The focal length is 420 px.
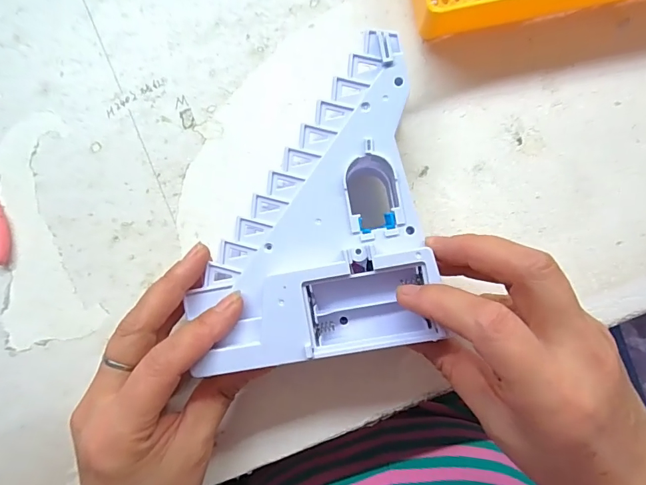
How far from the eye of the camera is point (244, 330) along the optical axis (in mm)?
215

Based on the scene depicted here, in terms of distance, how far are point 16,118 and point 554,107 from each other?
1.120ft

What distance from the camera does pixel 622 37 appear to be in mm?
258

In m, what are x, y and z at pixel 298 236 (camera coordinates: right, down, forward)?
(-0.013, -0.003, 0.223)

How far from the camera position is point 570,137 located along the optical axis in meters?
0.260

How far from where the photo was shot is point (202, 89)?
0.270 m

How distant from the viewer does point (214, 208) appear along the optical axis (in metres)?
0.270

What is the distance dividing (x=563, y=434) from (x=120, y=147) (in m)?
0.281

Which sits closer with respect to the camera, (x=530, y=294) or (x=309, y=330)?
(x=530, y=294)

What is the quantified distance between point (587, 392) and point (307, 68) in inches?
8.91

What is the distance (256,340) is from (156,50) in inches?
7.71

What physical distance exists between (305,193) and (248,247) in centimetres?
4.2

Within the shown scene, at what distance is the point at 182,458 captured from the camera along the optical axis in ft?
0.694

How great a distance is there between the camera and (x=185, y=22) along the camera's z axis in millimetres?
270

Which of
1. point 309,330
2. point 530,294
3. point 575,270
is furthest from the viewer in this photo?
point 575,270

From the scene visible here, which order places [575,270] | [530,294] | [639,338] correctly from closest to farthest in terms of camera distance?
1. [530,294]
2. [575,270]
3. [639,338]

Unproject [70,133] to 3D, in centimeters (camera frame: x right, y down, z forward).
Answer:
(-16.3, -7.0, 27.4)

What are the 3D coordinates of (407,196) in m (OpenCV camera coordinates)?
(0.043, -0.024, 0.219)

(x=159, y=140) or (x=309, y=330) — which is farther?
(x=159, y=140)

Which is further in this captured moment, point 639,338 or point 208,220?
point 639,338

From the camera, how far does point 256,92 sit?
0.269m

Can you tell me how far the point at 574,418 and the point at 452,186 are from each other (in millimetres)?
144

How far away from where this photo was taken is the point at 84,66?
0.893 ft
